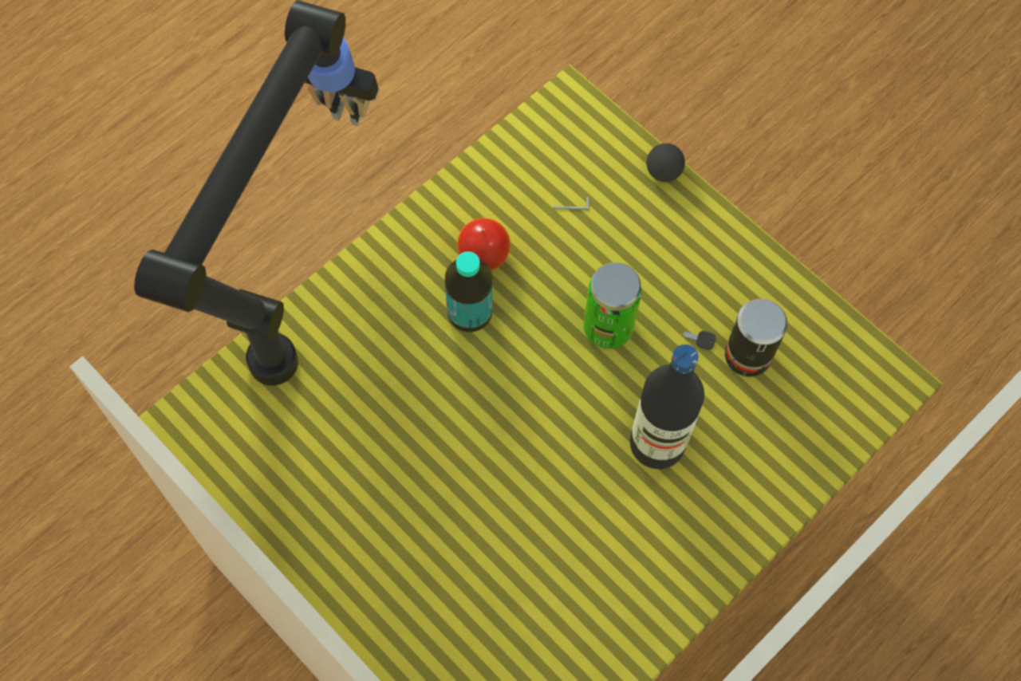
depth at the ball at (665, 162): 200 cm
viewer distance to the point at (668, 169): 200 cm
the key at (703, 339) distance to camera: 194 cm
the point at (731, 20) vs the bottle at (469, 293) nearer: the bottle at (469, 293)
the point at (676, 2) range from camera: 306 cm
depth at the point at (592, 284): 183 cm
